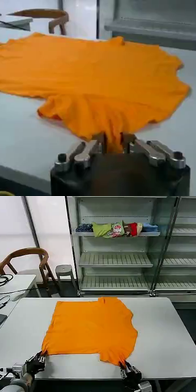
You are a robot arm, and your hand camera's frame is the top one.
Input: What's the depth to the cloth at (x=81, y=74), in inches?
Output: 14.5
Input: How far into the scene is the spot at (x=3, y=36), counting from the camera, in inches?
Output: 23.1
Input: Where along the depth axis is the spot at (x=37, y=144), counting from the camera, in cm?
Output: 21.6
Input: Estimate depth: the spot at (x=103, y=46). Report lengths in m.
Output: 0.517
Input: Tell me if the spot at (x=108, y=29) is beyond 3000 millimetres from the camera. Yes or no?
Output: no
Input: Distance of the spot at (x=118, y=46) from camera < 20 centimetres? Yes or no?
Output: no
